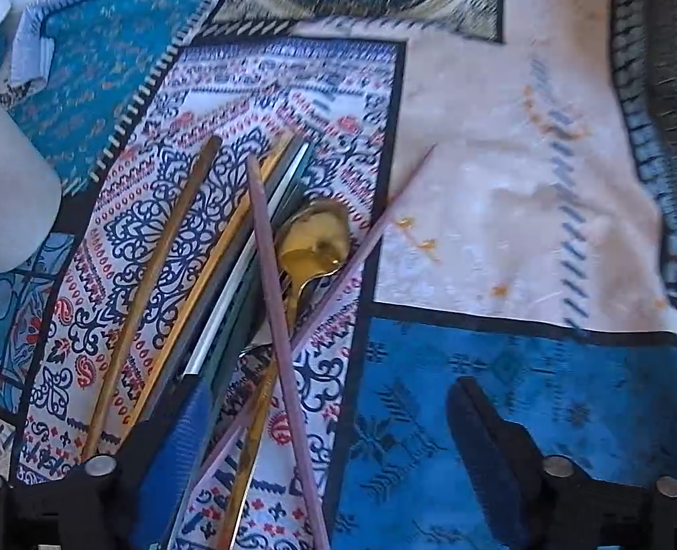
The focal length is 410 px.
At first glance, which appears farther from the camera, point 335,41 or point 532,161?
point 335,41

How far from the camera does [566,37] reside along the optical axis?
25.2 centimetres

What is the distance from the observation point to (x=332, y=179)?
0.692 feet

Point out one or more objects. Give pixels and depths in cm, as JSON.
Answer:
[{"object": "glossy gold spoon", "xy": [317, 239], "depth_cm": 19.6}]

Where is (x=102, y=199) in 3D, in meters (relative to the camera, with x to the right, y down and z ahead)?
(-0.143, -0.046, 0.220)

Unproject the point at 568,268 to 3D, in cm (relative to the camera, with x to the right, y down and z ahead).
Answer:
(11.6, -0.3, 18.6)

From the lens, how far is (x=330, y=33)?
0.27 metres

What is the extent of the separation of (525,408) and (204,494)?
0.14m

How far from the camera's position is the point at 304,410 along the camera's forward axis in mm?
169

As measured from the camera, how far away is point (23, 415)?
0.17 meters

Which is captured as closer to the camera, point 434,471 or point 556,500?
point 556,500

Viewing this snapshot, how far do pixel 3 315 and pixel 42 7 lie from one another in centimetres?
35.4

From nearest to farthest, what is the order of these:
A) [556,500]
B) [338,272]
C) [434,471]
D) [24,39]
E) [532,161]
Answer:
1. [556,500]
2. [434,471]
3. [338,272]
4. [532,161]
5. [24,39]

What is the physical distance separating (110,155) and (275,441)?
0.21 metres

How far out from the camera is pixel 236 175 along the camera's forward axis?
0.724ft

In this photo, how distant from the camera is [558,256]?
7.42 inches

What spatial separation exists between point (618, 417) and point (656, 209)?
12.3cm

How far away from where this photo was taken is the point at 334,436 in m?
0.16
